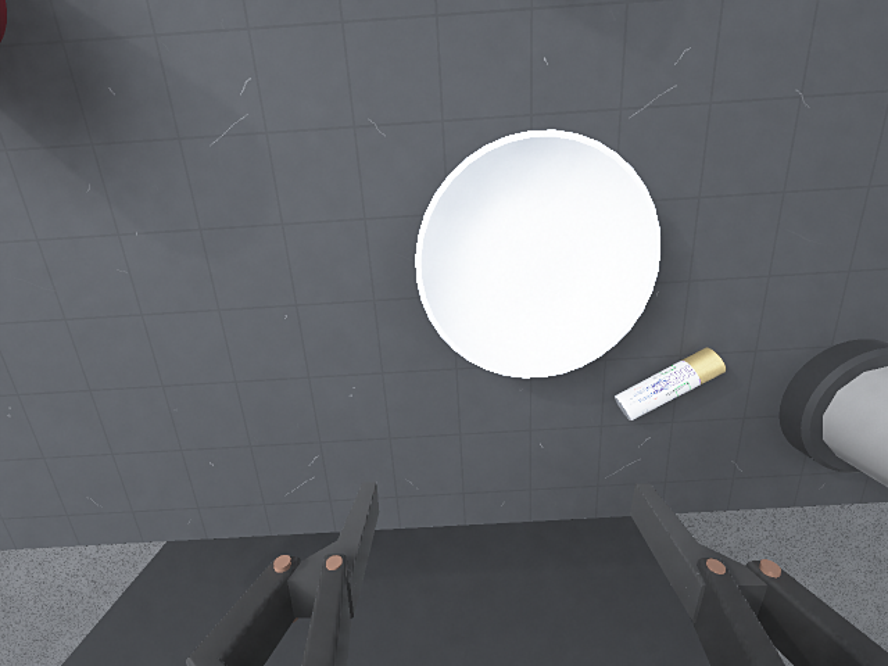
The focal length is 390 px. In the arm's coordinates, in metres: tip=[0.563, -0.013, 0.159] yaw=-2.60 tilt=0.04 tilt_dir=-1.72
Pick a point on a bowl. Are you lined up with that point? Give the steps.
Bowl: at (537, 254)
Spot straight below the gripper: (477, 379)
Error right in the picture ≈ 0.035 m
Error up in the picture ≈ 0.083 m
Picture right, in the arm's axes = (cos(yaw), sin(yaw)) = (cos(-2.60), sin(-2.60)) = (-0.857, -0.516)
Picture up, in the arm's axes = (-sin(yaw), cos(yaw)) = (0.516, -0.857)
Move = error right × picture right + error up × picture up = 0.035 × (-0.857, -0.516) + 0.083 × (0.516, -0.857) = (0.013, -0.089) m
Target = tip + move = (0.563, -0.013) + (0.013, -0.089) = (0.576, -0.102) m
Distance to move = √(0.013² + (-0.089)²) = 0.090 m
Lined up (within 0.02 m)? 0.090 ≥ 0.02, so no
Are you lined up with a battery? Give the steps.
Battery: at (670, 383)
Spot straight below the gripper: (477, 379)
Error right in the picture ≈ 0.120 m
Error up in the picture ≈ 0.003 m
Picture right, in the arm's axes = (cos(yaw), sin(yaw)) = (cos(-2.60), sin(-2.60)) = (-0.857, -0.516)
Picture up, in the arm's axes = (-sin(yaw), cos(yaw)) = (0.516, -0.857)
Move = error right × picture right + error up × picture up = 0.120 × (-0.857, -0.516) + 0.003 × (0.516, -0.857) = (-0.101, -0.064) m
Target = tip + move = (0.563, -0.013) + (-0.101, -0.064) = (0.462, -0.077) m
Distance to move = √((-0.101)² + (-0.064)²) = 0.120 m
Lined up (within 0.02 m)? 0.120 ≥ 0.02, so no
